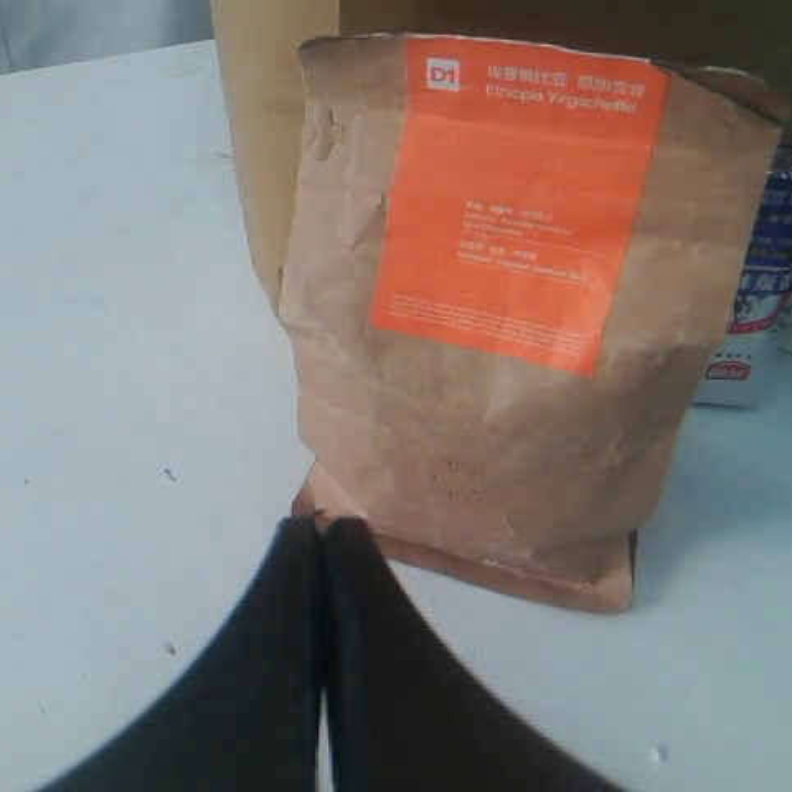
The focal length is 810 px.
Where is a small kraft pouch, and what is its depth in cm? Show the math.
Position in the image: (513, 332)
Opposite edges: (283, 288), (714, 348)
Apparent size = sqrt((714 - 283)^2 + (348 - 288)^2) = 435 px
Physical size ≈ 11.8 cm
Distance from the camera = focal length * physical size / apparent size = 810 * 11.8 / 435 = 22.0 cm
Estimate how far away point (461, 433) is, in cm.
23.8
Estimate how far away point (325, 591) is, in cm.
9.3
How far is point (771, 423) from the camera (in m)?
0.33
